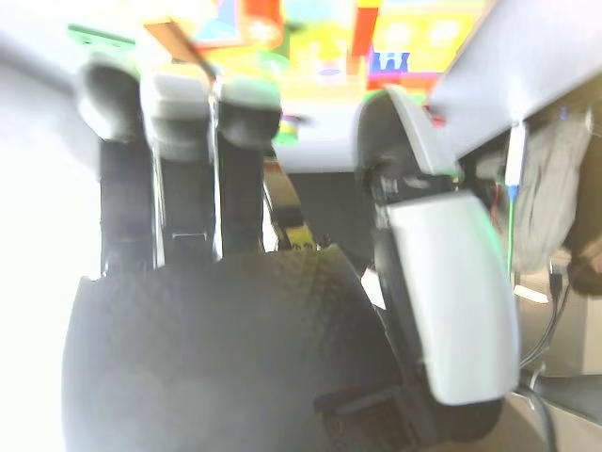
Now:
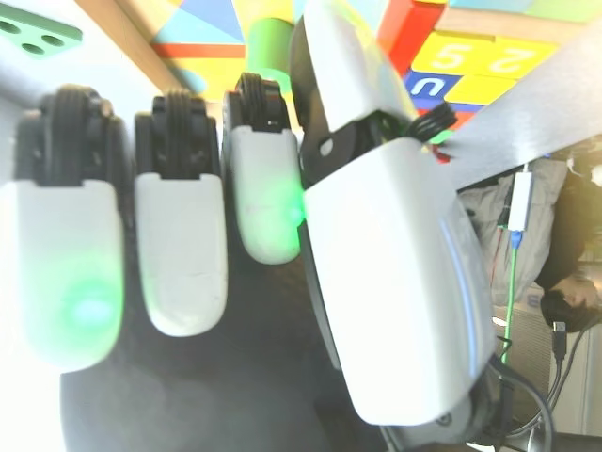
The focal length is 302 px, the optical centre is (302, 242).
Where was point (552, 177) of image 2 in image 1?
[575, 140]
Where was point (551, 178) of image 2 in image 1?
[574, 141]
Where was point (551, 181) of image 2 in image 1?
[574, 144]
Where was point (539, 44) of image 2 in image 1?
[459, 23]
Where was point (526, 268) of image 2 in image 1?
[548, 234]
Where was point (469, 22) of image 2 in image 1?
[401, 14]
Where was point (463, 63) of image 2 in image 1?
[409, 41]
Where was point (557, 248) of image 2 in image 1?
[582, 213]
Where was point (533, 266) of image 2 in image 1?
[556, 232]
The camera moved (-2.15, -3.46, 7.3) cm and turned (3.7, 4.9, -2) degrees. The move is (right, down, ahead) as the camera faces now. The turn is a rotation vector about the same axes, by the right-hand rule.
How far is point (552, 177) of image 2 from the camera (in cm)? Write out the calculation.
Same point in image 1: (575, 140)
Lens distortion: too large to triangulate
Depth by eye ~ 130.8 cm
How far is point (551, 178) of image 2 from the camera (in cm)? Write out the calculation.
Same point in image 1: (574, 141)
Lens distortion: too large to triangulate
Depth by eye ~ 130.9 cm
